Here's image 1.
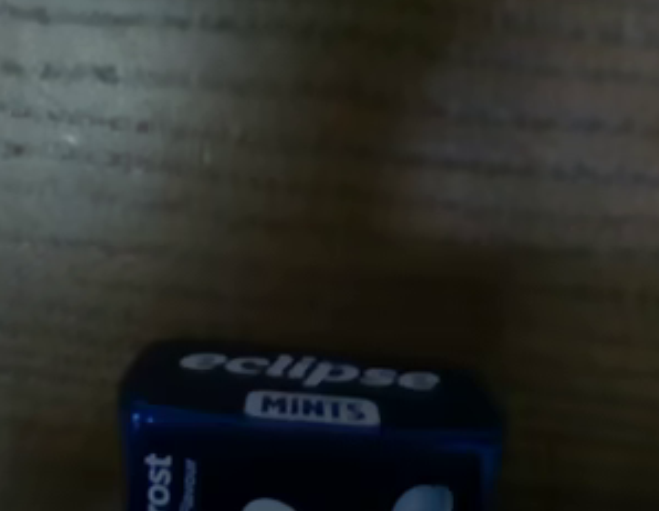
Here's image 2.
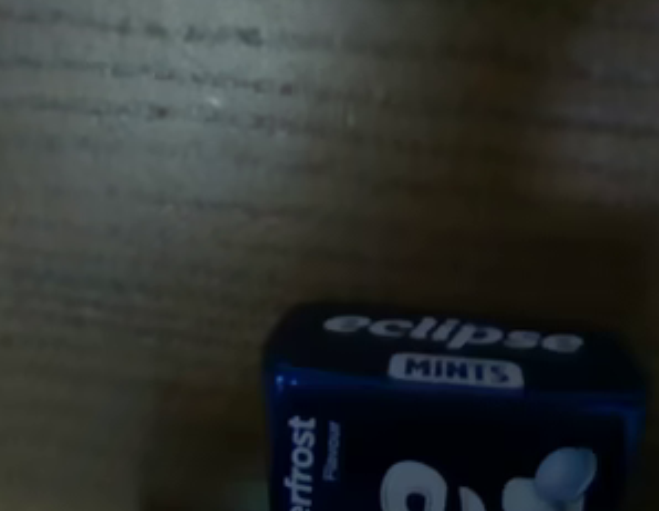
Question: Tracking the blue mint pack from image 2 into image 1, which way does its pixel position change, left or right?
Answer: Left

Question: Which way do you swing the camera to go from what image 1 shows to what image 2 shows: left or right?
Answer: Left

